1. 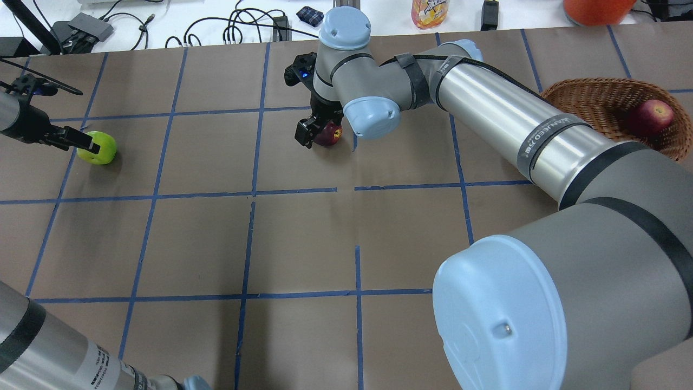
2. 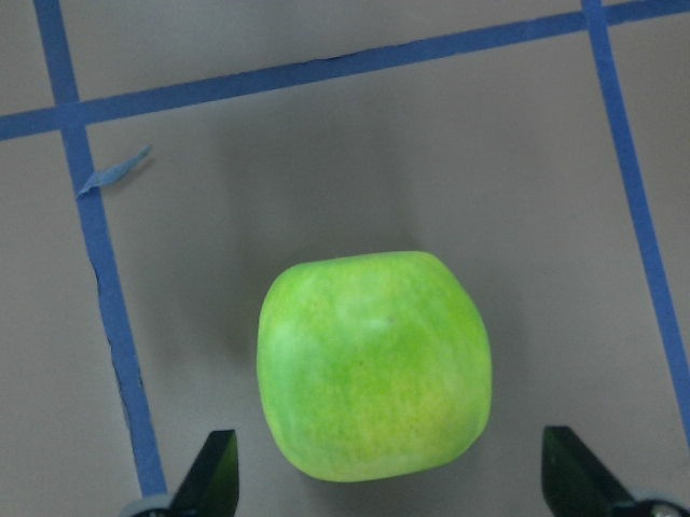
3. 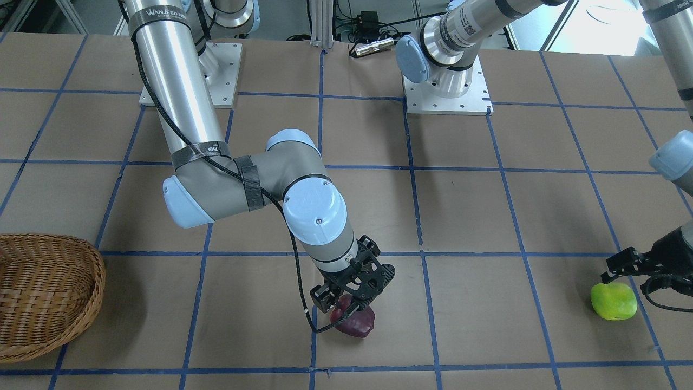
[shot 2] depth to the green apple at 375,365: 16 cm
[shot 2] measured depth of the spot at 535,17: 23 cm
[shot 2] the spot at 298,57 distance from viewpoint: 22 cm
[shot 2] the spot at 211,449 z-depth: 13 cm
